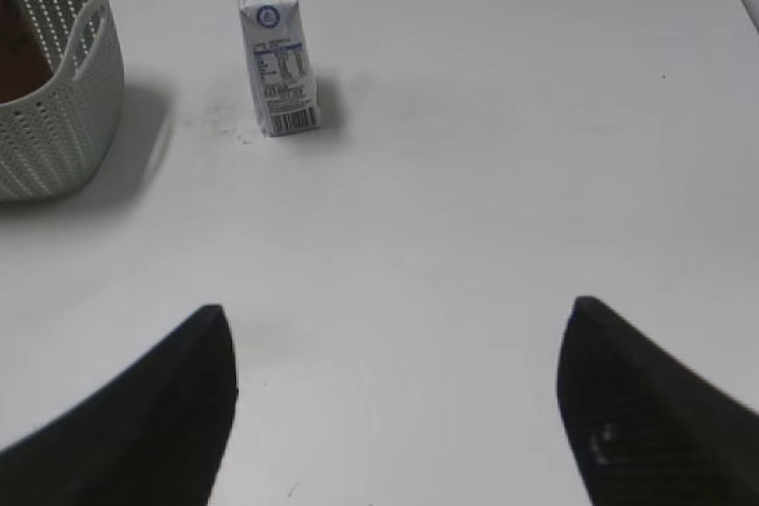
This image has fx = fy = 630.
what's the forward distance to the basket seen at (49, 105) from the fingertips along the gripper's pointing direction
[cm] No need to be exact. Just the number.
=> 26
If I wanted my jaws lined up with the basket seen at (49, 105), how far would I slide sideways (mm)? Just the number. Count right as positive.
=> -191
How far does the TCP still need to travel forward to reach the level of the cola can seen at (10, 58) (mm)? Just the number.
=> 286
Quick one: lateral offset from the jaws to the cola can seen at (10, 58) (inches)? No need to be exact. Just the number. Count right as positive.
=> -9
